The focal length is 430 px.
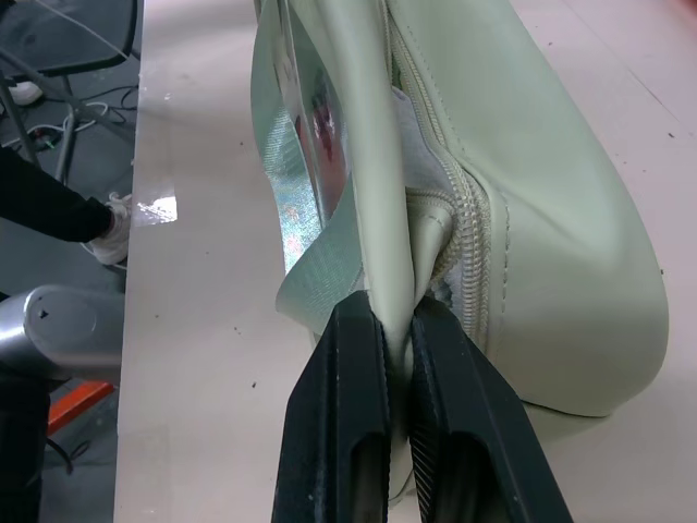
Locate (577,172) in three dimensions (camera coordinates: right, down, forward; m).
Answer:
(0.064, -0.024, 0.116)

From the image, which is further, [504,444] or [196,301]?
[196,301]

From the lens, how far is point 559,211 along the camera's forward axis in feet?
0.34

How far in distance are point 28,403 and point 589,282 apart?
406 mm

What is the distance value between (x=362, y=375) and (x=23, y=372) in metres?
0.38

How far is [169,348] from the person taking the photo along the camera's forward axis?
239mm

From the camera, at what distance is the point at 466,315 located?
0.09 metres

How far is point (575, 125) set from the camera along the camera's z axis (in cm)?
13.0

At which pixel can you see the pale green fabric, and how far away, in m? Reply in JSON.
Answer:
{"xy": [404, 286], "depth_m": 0.078}

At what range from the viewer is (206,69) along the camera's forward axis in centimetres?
37.1

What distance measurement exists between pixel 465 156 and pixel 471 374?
6.0cm

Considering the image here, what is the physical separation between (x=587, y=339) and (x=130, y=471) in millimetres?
210

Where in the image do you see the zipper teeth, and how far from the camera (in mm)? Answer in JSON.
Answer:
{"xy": [472, 234], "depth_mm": 89}

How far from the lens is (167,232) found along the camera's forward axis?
0.919 ft

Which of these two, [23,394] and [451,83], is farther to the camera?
[23,394]

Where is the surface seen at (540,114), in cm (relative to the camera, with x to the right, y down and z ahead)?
(5.9, -4.3, 12.7)

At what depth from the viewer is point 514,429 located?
61mm

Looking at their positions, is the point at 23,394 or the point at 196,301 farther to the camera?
the point at 23,394

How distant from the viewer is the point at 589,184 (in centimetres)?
11.4
